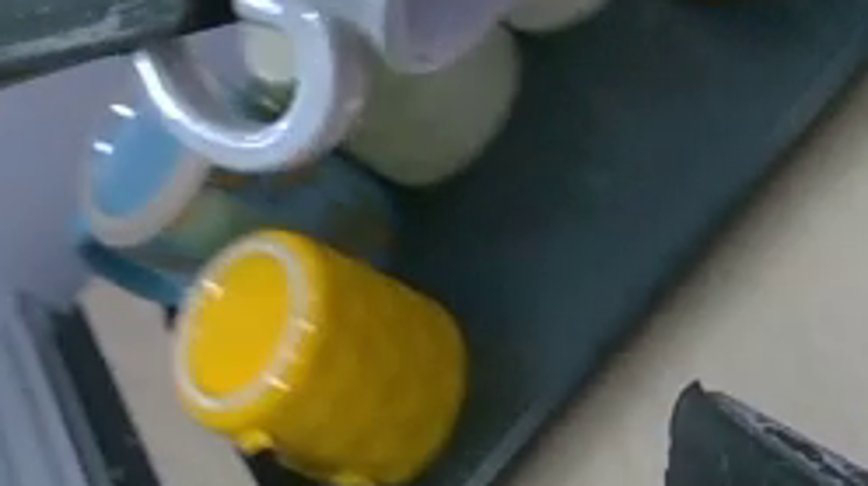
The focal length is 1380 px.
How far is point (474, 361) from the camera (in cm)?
55.1
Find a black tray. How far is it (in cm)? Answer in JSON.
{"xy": [666, 106], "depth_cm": 53.3}
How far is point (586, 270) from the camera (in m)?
0.529
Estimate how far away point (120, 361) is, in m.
0.730
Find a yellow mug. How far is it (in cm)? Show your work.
Pixel: (316, 361)
Endpoints: (185, 298), (448, 429)
Size in pixels = √((448 - 185)² + (429 - 298)²) = 294 px
Physical size ≈ 11.6 cm
Depth = focal length · physical size / size in pixels = 1380 · 11.6 / 294 = 54.4 cm
